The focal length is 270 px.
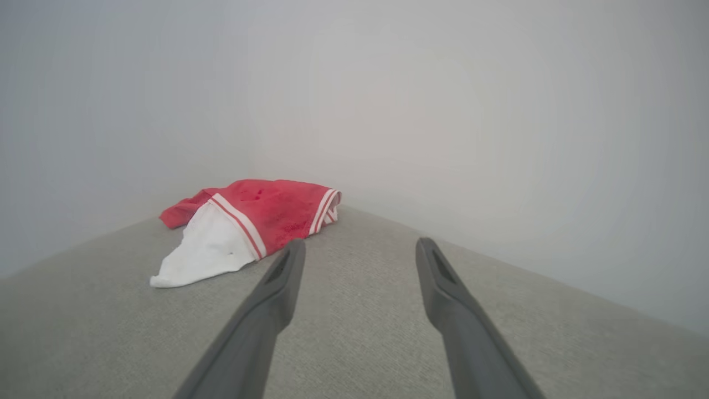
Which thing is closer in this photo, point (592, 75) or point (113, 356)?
point (113, 356)

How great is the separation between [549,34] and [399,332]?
1.470ft

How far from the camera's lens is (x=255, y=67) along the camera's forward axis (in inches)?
29.18

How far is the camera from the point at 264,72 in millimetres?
731

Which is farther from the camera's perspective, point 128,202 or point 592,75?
point 128,202

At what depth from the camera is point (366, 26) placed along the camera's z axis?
0.525m

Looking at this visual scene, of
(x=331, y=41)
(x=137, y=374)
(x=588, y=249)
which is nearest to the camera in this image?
(x=137, y=374)

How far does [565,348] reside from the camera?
24.6 centimetres

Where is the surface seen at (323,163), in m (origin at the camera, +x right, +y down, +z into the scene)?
(-0.079, -0.095, 0.725)

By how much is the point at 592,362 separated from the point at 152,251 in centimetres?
50.9

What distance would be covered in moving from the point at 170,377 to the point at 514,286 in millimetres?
361

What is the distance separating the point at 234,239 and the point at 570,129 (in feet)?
1.654

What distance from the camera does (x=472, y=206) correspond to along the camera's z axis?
53.2 cm

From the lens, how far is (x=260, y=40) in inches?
27.27

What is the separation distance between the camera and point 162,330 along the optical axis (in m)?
0.253

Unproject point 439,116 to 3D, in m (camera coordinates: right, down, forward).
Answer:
(0.161, -0.155, 0.510)

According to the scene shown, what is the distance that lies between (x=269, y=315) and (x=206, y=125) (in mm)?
946

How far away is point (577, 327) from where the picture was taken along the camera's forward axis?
0.885 ft

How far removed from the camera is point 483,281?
0.329 m

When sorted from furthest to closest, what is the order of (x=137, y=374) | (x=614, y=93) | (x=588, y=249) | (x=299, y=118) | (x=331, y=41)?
1. (x=299, y=118)
2. (x=331, y=41)
3. (x=588, y=249)
4. (x=614, y=93)
5. (x=137, y=374)

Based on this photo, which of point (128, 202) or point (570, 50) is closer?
point (570, 50)

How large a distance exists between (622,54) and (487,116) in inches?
7.16

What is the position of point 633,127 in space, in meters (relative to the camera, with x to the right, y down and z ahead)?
(0.384, -0.098, 0.358)
